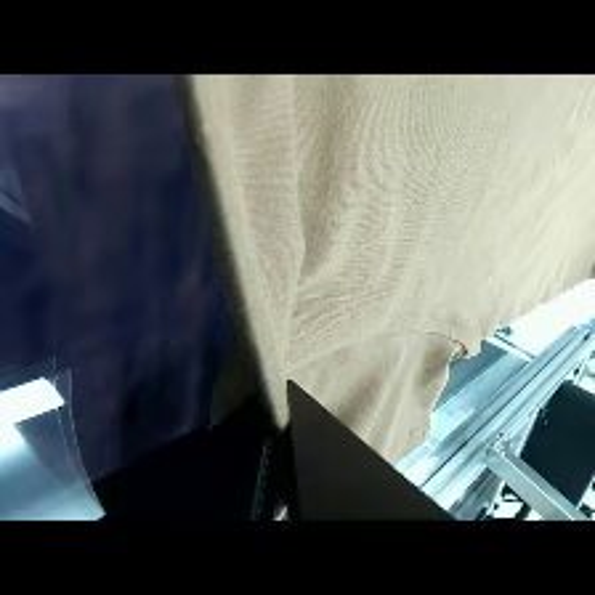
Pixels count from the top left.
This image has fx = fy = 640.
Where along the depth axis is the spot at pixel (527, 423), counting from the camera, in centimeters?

62.1 cm

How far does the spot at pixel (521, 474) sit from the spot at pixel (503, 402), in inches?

3.0 in

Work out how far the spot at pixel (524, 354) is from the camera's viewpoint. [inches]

21.6 in

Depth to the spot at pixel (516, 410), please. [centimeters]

59.5 cm

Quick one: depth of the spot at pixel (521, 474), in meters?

0.515 m

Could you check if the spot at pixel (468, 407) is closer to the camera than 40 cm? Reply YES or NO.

NO

